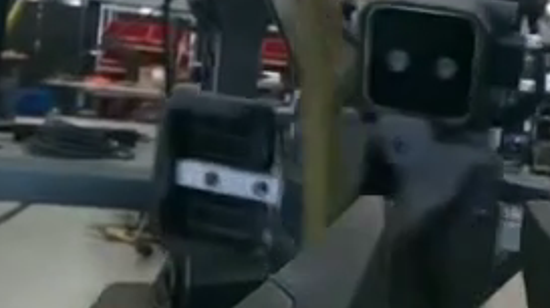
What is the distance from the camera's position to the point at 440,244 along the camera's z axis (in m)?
0.197

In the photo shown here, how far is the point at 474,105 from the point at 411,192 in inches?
1.76

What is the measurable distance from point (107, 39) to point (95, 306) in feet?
9.809

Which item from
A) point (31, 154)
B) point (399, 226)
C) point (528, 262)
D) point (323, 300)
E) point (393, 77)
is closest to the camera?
point (323, 300)

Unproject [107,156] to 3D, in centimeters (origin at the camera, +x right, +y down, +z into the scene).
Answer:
(-24.0, 0.1, 102.9)

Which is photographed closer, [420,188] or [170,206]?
[420,188]

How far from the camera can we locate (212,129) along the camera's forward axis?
25.2cm

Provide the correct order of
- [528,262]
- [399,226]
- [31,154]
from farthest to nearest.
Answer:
[31,154], [399,226], [528,262]

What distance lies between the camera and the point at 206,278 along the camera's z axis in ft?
1.806

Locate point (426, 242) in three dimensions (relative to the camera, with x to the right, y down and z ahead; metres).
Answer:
(0.045, 0.027, 0.193)

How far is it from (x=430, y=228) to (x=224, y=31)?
14.72 inches

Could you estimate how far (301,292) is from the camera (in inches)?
2.88

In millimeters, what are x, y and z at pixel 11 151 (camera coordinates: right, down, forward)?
(-364, -5, 1002)

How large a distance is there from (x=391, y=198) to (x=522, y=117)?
0.073 metres

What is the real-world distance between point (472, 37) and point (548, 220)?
0.141m

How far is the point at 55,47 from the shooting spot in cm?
551.4

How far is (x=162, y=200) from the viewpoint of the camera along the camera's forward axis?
0.847 feet

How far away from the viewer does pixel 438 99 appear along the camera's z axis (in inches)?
9.10

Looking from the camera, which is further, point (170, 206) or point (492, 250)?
point (170, 206)

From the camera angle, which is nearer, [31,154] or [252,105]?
[252,105]

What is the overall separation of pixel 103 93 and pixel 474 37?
535.5 cm

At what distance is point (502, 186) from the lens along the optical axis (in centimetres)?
20.5

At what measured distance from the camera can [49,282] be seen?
10.720 feet
